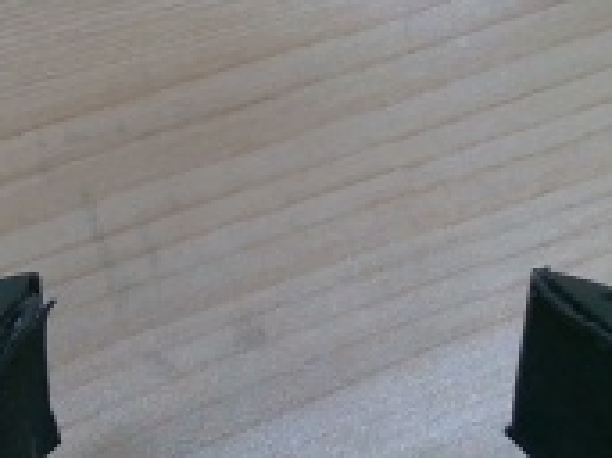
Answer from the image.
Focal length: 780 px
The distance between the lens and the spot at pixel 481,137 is 16.7 centimeters.
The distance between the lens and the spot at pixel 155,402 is 13.2 centimeters.
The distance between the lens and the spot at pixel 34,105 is 16.4 centimeters.
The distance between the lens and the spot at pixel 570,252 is 15.5 centimeters.
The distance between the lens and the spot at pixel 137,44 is 17.5 centimeters.
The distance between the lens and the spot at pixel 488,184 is 16.2 centimeters.
